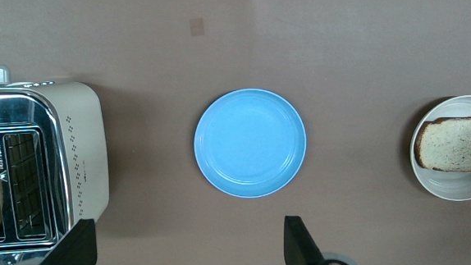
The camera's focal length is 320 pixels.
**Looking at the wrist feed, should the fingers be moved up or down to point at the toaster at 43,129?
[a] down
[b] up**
b

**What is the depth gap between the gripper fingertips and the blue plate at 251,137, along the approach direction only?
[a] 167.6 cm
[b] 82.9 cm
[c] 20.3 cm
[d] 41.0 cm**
d

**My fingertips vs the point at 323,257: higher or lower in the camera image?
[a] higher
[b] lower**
a

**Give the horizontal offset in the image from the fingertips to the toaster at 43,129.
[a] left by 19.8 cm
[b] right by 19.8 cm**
a

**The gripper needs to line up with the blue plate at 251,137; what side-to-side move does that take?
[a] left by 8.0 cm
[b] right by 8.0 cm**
b

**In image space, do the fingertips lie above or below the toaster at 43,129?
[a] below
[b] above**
a

